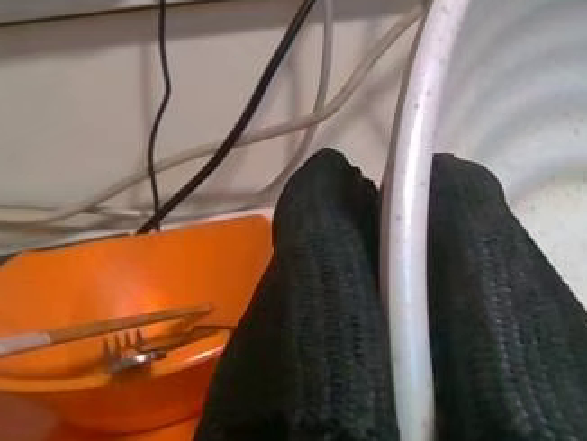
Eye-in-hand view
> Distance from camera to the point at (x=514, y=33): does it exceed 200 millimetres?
no
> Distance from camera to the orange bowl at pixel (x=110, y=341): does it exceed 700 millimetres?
no
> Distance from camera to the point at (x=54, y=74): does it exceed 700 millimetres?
no
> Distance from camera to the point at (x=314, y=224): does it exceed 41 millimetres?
yes
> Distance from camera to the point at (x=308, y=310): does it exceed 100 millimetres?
no
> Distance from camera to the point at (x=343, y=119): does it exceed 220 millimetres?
yes
